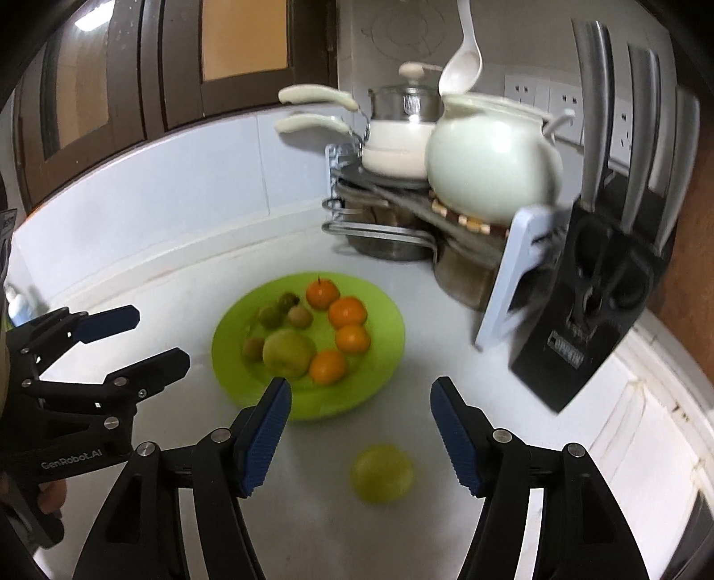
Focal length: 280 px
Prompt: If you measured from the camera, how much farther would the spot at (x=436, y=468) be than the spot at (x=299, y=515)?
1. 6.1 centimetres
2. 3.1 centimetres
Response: 2

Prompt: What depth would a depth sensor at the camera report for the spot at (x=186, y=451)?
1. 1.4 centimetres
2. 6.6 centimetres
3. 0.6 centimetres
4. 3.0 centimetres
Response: 2

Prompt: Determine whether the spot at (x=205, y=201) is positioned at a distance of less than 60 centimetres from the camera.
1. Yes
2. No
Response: 1

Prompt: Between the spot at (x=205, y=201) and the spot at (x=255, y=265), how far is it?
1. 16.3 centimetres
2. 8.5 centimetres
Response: 1

